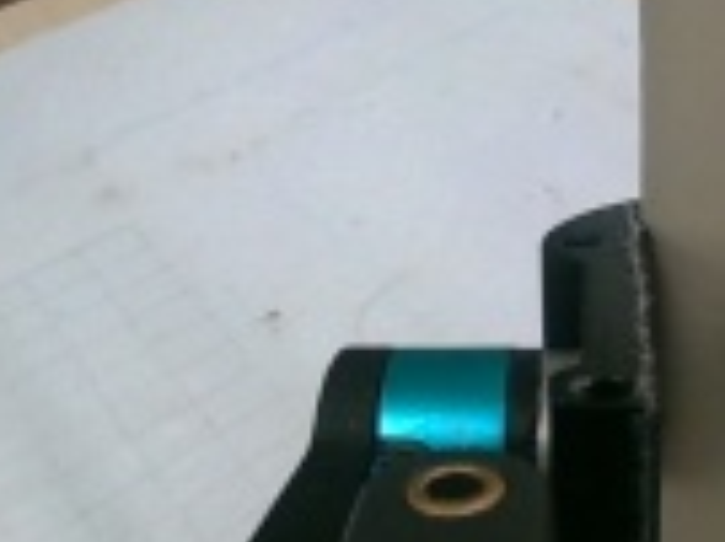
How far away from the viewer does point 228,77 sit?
1.943 feet

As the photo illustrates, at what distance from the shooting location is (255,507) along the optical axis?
377 millimetres

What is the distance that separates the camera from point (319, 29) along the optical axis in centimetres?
61.2

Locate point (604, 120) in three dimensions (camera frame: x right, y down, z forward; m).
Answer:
(0.104, -0.065, 0.492)

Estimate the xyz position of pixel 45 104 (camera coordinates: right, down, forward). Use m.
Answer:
(-0.150, -0.082, 0.613)

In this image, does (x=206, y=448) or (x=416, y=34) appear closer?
(x=206, y=448)

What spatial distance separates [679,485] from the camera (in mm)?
109

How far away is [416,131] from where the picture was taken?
20.40 inches

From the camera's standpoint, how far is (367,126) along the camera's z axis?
0.532 m

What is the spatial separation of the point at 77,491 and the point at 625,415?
0.350 metres

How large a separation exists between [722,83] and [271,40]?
54.1cm

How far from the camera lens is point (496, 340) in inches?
15.87

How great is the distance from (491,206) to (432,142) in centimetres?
5.8

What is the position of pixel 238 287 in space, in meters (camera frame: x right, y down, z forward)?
(-0.044, 0.006, 0.464)

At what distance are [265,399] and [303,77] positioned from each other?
0.698 ft

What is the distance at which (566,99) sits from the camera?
0.511 meters

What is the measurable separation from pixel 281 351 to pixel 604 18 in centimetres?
24.6

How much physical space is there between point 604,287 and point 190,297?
1.266 feet

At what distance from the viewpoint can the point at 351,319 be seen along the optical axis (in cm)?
43.3
